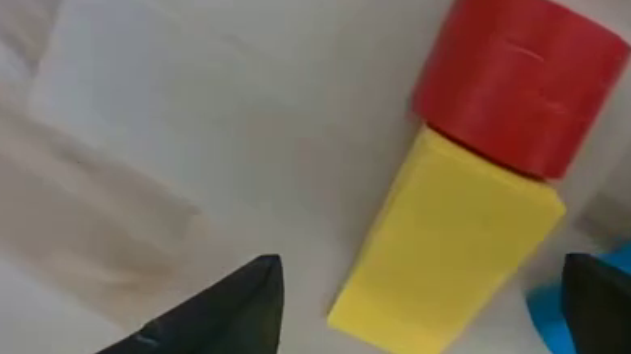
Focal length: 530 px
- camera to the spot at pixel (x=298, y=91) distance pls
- About 4.8 inches.
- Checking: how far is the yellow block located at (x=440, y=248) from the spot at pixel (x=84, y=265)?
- About 3.8 inches.
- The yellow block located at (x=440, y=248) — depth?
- About 4.2 inches.
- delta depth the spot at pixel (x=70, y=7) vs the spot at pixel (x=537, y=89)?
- About 1.4 inches.
